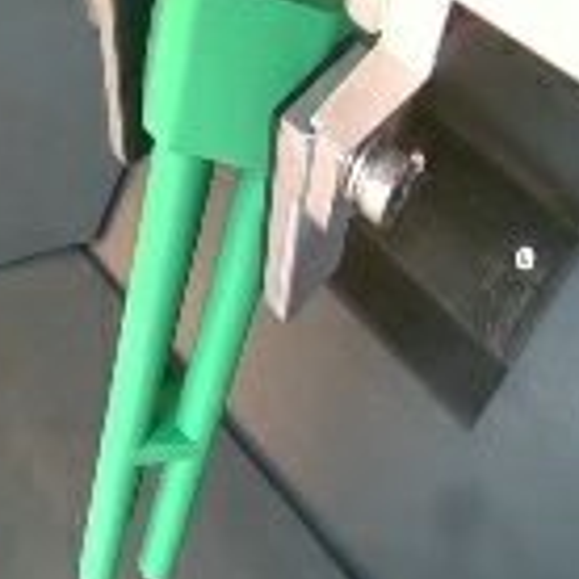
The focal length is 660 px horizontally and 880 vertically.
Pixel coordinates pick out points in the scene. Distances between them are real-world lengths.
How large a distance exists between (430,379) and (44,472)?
0.274 m

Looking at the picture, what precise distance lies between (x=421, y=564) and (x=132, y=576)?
7.62 inches

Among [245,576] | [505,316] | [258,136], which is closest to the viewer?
[258,136]

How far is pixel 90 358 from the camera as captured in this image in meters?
0.498

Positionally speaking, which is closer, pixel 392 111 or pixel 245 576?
pixel 392 111

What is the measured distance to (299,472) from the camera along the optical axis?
472mm

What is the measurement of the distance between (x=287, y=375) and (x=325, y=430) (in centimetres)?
3.9

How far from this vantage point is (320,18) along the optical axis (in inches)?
4.52

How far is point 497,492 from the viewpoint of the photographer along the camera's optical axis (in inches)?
16.58

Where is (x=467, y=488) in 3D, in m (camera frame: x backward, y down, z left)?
(-0.428, 0.094, -0.110)

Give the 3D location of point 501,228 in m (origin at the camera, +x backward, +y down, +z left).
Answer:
(-0.407, -0.026, -0.122)

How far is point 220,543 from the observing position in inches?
17.73

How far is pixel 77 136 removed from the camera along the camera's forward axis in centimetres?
49.6

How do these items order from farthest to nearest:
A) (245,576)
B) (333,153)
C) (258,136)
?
(245,576) → (258,136) → (333,153)

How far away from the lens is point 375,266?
1.405 ft

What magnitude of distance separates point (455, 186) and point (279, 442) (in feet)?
0.588

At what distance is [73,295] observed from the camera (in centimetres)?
51.9

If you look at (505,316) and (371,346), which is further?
(371,346)

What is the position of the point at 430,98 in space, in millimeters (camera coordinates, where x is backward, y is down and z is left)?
(-372, -77, -74)

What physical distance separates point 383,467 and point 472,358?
0.276ft

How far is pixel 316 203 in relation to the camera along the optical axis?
10.8 cm

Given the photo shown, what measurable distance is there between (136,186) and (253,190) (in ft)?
1.323

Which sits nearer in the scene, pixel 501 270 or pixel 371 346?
pixel 501 270
